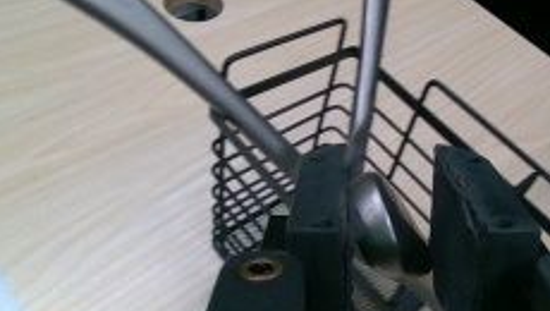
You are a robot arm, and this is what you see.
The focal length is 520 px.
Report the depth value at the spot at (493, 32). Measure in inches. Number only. 18.9
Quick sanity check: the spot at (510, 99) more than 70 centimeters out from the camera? Nope.
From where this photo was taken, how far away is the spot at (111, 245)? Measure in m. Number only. 0.314
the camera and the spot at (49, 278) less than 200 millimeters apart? Nope.
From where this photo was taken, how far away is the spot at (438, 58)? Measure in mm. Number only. 445
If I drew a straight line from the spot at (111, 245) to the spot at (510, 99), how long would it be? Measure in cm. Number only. 32.9
